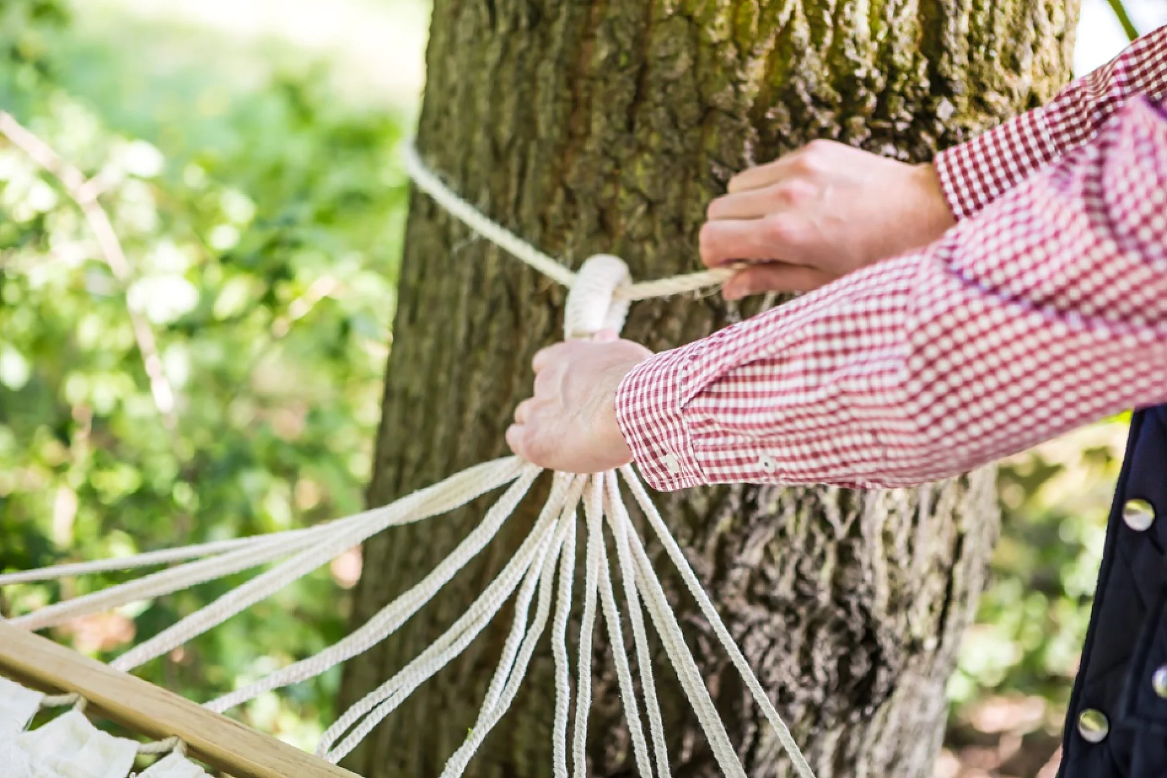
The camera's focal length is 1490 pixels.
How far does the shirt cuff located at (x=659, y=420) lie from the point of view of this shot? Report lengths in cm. About 78.9 centimeters
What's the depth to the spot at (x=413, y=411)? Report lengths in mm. About 1147 millimeters
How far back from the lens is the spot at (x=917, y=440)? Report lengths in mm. About 708 millimeters
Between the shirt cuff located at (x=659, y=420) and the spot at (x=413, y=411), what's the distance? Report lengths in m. About 0.397 meters
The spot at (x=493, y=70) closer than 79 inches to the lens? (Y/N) Y
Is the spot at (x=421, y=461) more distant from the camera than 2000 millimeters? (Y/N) N
